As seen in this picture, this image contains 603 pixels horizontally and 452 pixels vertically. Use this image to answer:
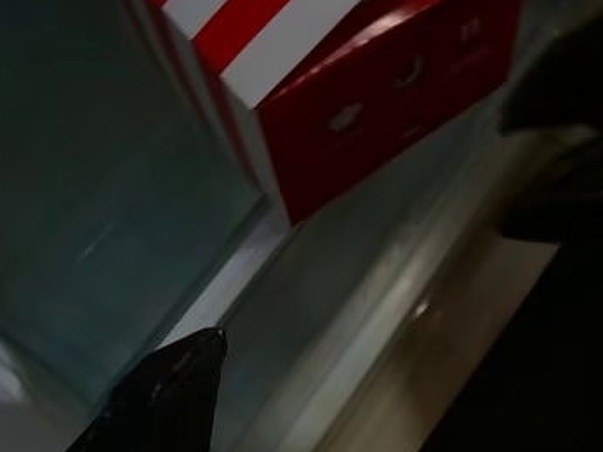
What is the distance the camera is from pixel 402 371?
0.69 m

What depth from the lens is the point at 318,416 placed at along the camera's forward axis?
561mm

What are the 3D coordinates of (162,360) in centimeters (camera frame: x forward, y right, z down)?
(9.5, -1.8, 1.8)

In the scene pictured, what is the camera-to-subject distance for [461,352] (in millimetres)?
686

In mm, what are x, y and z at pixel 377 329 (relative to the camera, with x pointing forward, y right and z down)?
(588, 64, 87)

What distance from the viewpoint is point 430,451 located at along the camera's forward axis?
654mm

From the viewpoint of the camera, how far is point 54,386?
335 millimetres

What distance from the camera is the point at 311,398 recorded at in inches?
22.05

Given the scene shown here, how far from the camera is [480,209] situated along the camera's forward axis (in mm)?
638

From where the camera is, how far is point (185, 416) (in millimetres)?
91

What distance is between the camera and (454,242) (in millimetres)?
631

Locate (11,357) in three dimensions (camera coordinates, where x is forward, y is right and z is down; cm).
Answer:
(32.7, -12.6, 5.8)
